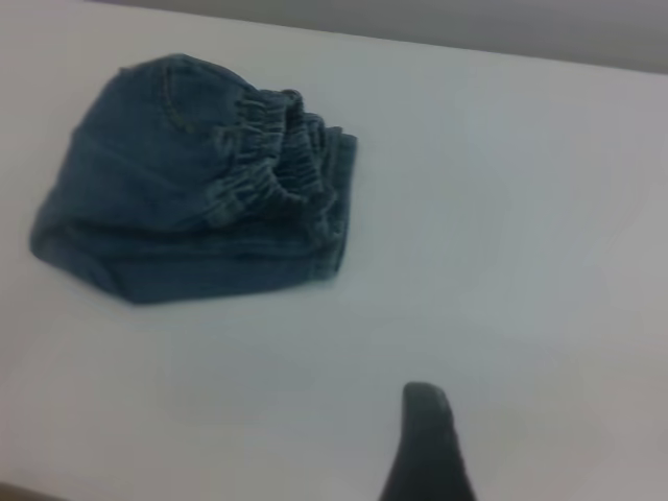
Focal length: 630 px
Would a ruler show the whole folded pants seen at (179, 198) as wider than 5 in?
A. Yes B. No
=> A
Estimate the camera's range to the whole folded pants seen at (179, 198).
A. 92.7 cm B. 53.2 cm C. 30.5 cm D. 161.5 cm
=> B
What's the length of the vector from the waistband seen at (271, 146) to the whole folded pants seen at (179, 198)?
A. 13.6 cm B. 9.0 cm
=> B
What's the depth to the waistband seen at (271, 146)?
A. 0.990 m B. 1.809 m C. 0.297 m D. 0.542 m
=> D
